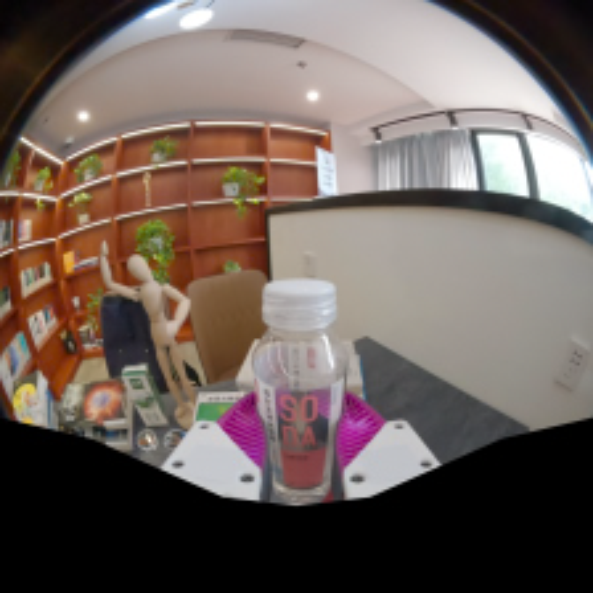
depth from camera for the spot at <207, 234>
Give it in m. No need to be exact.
2.16 m
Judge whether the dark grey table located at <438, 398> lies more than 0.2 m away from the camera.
yes
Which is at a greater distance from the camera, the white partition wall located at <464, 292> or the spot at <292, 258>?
the spot at <292, 258>
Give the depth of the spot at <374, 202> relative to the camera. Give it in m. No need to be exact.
0.55 m
